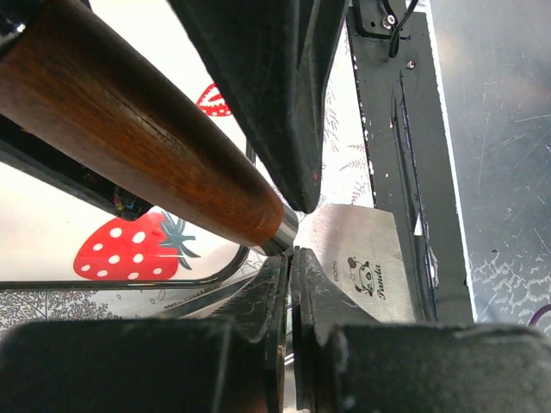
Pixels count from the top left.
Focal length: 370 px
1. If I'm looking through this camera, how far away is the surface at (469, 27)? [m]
Estimated at 0.471 m.
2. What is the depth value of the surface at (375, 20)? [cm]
About 39.8 cm.
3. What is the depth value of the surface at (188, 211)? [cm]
Close to 9.4 cm.
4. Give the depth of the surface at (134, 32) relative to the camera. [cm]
It's about 30.5 cm away.
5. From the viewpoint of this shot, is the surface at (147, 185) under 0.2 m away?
yes
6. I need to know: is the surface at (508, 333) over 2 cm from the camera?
yes
